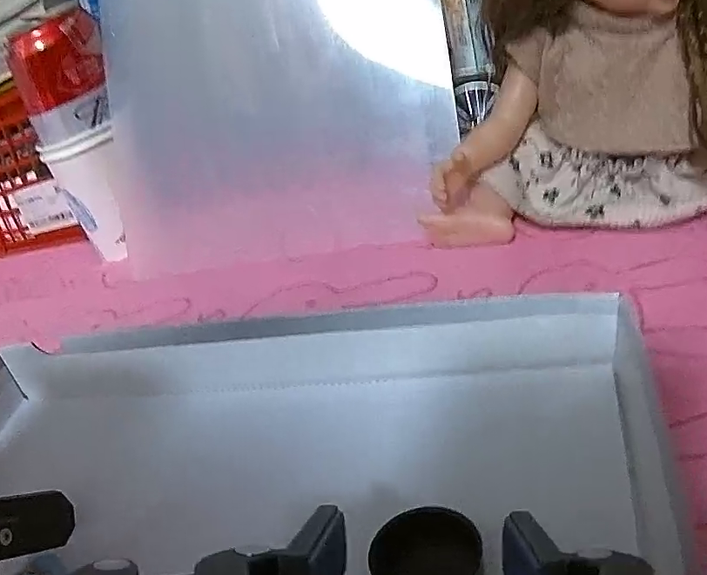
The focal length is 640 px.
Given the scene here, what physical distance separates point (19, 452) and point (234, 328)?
12.6 cm

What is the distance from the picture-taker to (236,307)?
1.165ft

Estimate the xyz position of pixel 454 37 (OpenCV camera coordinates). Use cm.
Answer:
(5.8, -15.6, 37.9)

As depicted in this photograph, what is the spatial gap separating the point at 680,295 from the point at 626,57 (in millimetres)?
132

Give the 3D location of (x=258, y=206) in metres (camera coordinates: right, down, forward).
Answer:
(-0.060, -0.051, 0.404)

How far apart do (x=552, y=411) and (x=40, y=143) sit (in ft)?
1.246

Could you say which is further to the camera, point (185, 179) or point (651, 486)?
point (185, 179)

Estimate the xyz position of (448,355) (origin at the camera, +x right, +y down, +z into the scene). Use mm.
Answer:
(37, 26, 251)

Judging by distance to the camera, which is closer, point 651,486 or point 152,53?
point 651,486

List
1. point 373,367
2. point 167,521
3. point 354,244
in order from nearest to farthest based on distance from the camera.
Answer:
point 167,521 < point 373,367 < point 354,244

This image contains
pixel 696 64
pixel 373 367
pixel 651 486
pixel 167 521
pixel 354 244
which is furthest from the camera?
pixel 354 244

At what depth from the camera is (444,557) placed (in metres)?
0.177

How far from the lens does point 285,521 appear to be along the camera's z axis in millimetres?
211

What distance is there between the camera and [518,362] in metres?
0.246

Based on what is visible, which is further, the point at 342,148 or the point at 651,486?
the point at 342,148

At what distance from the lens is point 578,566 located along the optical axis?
0.087 meters

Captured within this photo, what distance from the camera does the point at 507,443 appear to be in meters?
0.218

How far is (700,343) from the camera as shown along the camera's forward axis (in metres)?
0.247

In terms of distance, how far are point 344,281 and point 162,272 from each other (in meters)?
0.135

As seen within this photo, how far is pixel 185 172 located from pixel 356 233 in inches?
4.83

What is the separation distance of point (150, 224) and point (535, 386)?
284 millimetres

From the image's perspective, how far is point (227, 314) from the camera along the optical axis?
350mm

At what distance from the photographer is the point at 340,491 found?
217 mm
